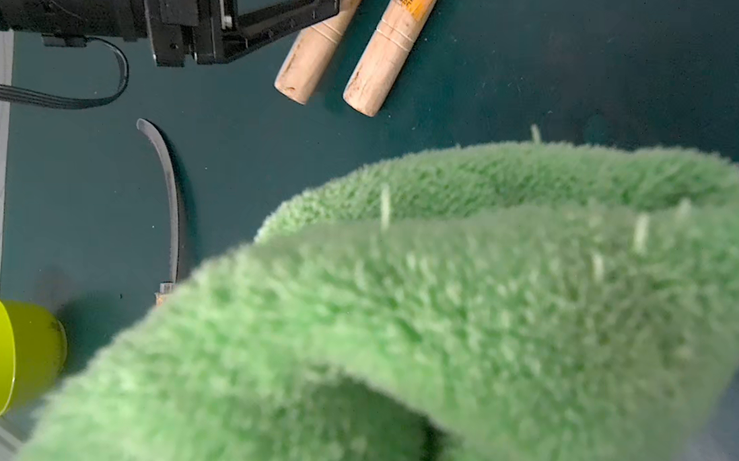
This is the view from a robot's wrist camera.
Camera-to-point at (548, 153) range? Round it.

7 centimetres

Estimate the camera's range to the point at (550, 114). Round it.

23 centimetres

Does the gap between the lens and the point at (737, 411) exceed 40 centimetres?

no

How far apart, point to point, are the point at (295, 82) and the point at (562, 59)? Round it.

18 centimetres

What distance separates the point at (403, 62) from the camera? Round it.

28 centimetres

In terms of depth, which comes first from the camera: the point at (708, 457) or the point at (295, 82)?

the point at (708, 457)

